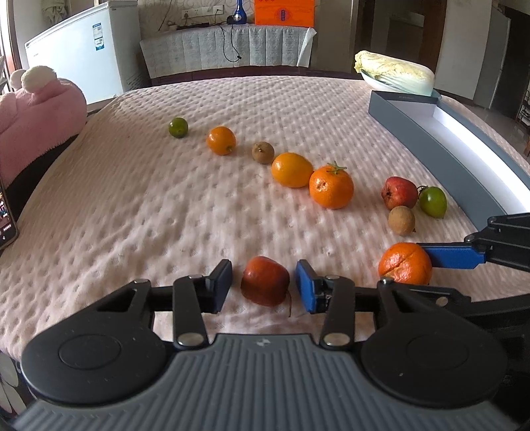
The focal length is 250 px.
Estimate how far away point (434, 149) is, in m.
0.239
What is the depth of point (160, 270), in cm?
16.8
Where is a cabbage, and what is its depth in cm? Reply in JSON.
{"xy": [407, 77], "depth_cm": 41.4}
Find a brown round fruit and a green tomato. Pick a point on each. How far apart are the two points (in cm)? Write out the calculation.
Brown round fruit: pixel (265, 280), depth ≈ 13.7 cm
Green tomato: pixel (433, 201), depth ≈ 19.6 cm
Difference across the image ≈ 16.7 cm
Depth difference = 19.6 − 13.7 = 5.9 cm
Distance = √(difference across the image² + depth difference²) = √(16.7² + 5.9²) = 17.7 cm
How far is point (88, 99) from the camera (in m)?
1.316
